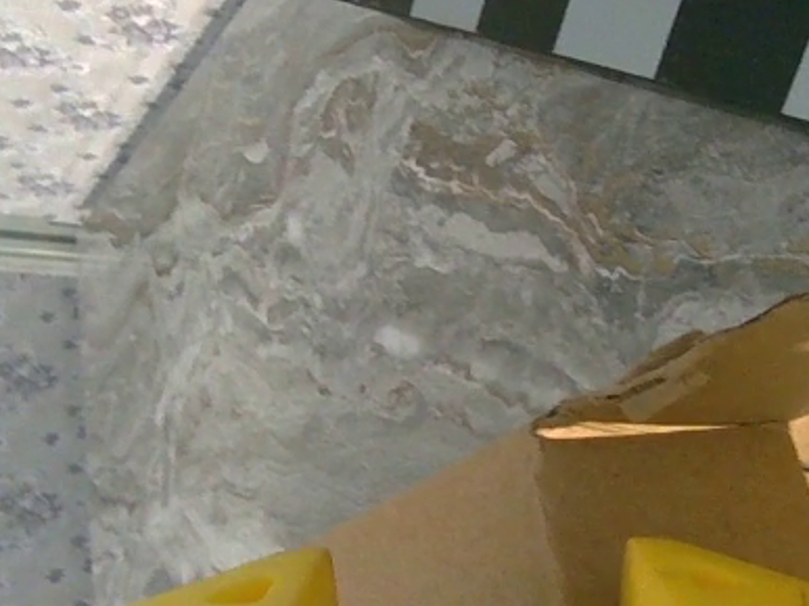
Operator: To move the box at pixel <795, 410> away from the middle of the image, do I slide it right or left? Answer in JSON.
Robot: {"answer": "right"}
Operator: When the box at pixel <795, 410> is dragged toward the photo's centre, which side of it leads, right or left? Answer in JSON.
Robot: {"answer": "left"}
